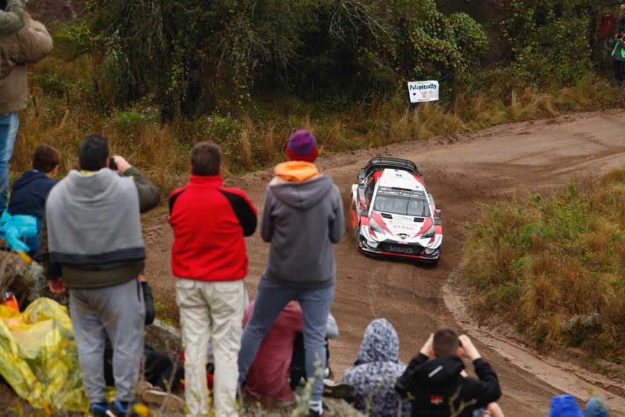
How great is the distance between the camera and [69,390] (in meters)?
12.4

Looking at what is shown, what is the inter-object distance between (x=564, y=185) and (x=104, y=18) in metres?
13.0

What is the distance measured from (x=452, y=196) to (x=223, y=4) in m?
7.72

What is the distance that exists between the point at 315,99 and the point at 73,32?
25.3 feet

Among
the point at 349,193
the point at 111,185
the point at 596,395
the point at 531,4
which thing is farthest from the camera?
the point at 531,4

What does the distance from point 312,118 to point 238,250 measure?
118ft

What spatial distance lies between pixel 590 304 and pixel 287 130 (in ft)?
58.0

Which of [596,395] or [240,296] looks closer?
[240,296]

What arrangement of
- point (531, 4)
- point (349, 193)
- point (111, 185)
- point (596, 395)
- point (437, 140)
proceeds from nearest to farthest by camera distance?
point (111, 185) < point (596, 395) < point (349, 193) < point (437, 140) < point (531, 4)

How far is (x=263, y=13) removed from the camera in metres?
43.8

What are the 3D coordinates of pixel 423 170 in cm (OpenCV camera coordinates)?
(299, -104, 4419)

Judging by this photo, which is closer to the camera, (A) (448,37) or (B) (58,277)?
(B) (58,277)

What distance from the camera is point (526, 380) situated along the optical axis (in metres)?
26.0

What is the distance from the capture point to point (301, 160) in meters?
12.6

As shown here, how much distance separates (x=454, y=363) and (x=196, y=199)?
226 centimetres

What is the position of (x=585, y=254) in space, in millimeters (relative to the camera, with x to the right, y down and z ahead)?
(5114, 859, 30766)

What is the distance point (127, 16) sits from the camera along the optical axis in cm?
4319

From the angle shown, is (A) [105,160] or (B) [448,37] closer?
(A) [105,160]

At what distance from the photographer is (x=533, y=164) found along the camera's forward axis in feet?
151

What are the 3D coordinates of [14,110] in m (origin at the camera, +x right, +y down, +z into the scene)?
(-3.09, -1.01, 17.02)

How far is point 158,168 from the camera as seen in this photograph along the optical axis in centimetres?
3694

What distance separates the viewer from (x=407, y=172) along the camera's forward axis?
3750cm

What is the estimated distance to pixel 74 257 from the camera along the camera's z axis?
11336 mm
